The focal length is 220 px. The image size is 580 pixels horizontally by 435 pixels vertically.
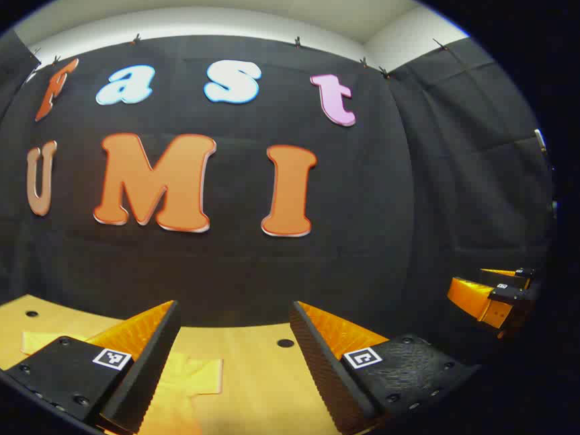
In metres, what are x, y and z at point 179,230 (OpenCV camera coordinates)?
(-0.326, 0.045, 0.575)

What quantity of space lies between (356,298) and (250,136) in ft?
2.274

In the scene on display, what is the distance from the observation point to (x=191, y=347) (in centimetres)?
46.4

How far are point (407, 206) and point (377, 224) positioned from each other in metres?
0.126

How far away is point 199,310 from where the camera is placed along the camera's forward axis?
0.605 meters

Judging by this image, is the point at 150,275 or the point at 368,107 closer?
the point at 150,275

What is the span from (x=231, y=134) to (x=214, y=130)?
5.5cm

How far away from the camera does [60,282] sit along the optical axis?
42.5 centimetres

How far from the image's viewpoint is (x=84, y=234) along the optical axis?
1.542 feet

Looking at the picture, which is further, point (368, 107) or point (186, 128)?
point (368, 107)

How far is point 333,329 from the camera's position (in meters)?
0.111

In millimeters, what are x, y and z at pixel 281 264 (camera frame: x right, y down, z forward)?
(-23, 168, 666)

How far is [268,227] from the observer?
25.55 inches

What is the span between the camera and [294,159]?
0.666 metres

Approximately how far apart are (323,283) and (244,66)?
931 mm

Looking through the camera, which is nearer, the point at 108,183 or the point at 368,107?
the point at 108,183

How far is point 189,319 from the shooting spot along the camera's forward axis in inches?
23.45

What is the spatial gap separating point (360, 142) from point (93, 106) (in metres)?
1.034

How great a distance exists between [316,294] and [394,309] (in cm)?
30.1

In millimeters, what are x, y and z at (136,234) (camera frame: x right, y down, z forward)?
(-463, 63, 534)

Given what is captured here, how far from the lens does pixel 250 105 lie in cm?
62.2
